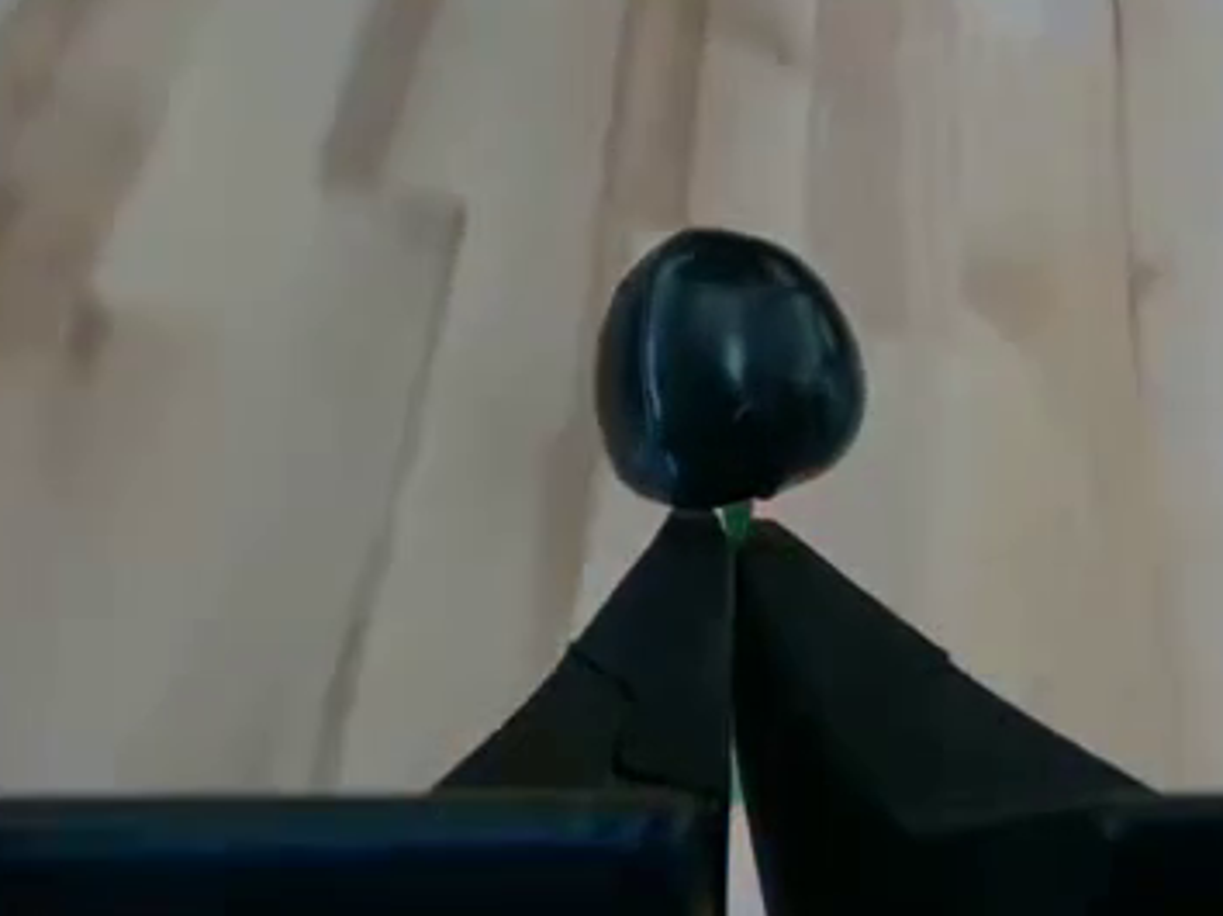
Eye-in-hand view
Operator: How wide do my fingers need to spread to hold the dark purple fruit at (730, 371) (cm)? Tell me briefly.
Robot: Roughly 2.3 centimetres.
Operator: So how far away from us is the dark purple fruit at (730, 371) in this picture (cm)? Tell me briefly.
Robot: Close to 9.2 centimetres.
